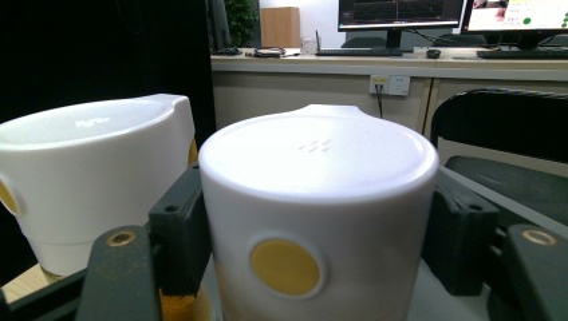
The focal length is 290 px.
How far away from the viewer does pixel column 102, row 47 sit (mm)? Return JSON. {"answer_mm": 1256}
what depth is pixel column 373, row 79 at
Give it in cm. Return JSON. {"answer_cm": 135.0}
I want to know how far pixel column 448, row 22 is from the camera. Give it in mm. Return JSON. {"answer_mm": 1431}
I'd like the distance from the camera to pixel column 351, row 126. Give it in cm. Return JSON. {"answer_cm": 8.7}
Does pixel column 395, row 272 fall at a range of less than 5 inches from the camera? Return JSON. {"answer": true}
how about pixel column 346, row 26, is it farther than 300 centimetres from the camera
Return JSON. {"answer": false}
